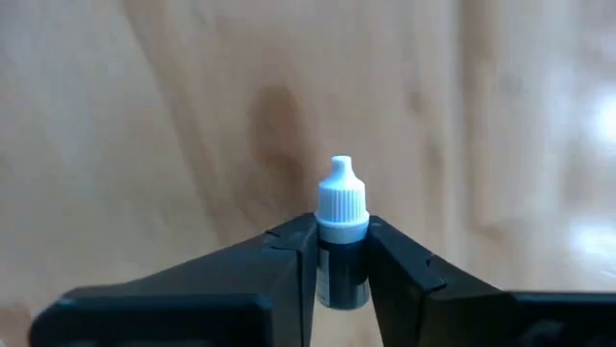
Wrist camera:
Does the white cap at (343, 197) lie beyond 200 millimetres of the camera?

no

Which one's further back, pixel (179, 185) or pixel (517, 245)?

pixel (517, 245)

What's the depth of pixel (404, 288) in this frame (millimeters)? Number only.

67

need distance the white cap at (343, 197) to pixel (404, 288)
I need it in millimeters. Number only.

31

